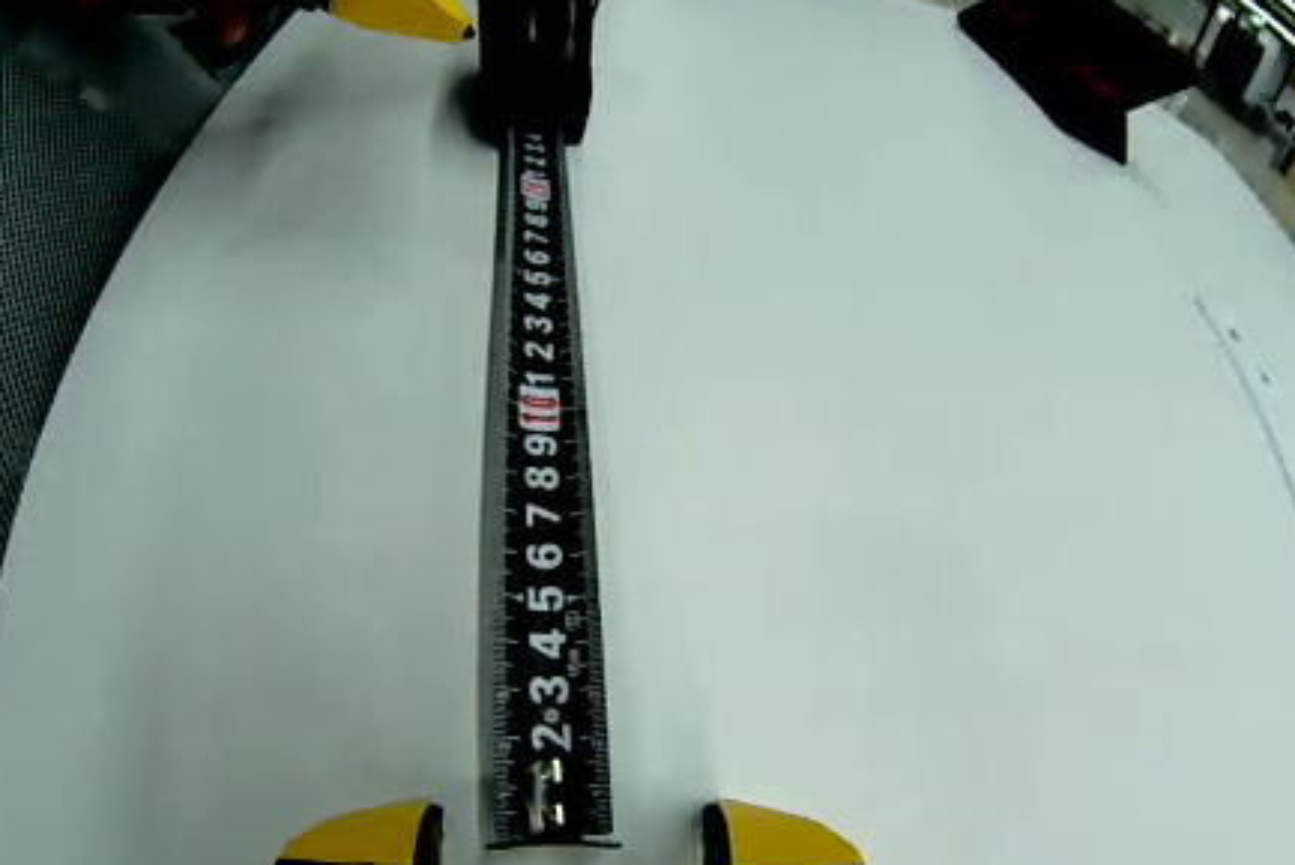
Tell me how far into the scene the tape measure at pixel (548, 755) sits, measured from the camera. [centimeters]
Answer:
12.1 centimeters
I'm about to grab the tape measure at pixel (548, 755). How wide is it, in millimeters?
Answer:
24 millimeters
